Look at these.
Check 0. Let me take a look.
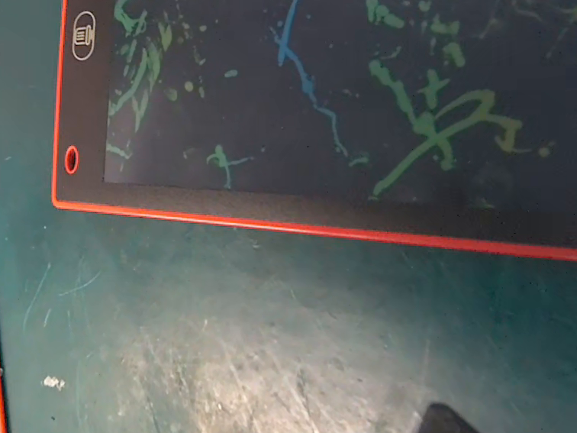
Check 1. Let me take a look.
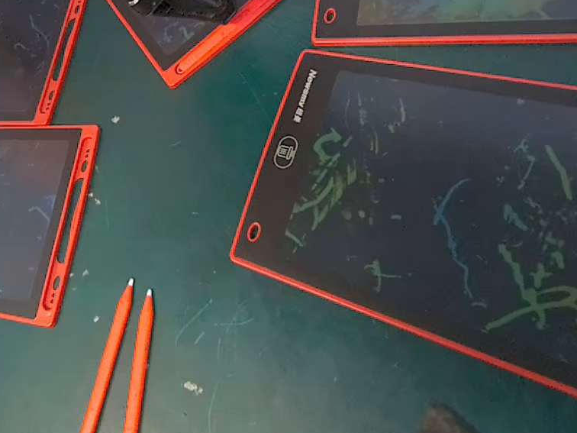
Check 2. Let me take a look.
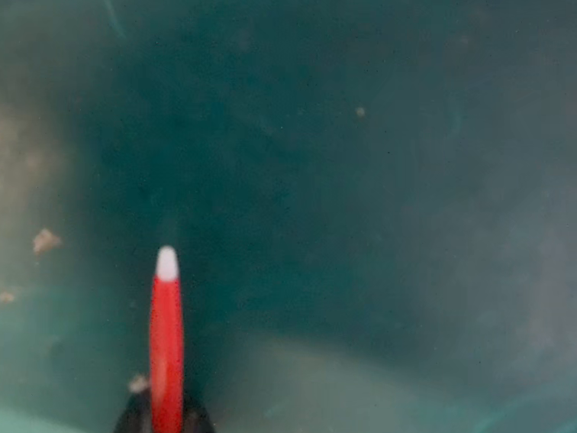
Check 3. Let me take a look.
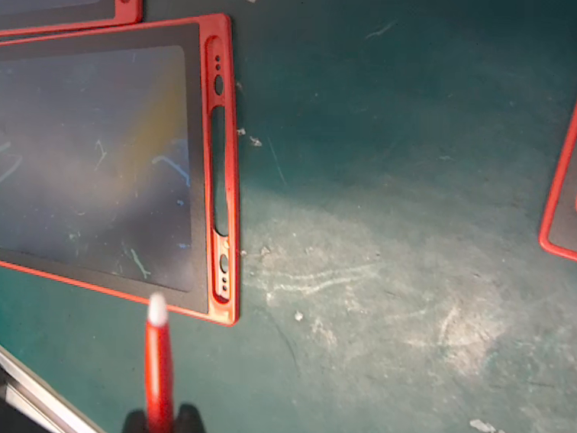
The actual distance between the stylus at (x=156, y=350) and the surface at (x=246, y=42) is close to 17.3 cm.
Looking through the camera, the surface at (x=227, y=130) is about 24.7 cm away.
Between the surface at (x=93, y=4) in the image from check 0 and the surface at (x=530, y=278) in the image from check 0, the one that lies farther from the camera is the surface at (x=93, y=4) in the image from check 0.
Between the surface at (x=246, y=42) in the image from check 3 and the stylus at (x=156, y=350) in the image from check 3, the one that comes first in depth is the stylus at (x=156, y=350) in the image from check 3.
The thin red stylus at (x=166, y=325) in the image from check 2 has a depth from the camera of 8.3 cm.
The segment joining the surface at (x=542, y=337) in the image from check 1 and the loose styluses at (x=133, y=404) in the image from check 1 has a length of 21.5 cm.
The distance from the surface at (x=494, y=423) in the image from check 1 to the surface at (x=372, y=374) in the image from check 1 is 5.4 cm.
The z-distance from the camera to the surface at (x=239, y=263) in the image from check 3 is 26.4 cm.
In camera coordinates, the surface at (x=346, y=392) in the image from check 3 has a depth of 25.7 cm.
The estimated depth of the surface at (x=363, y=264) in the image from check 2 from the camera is 8.7 cm.
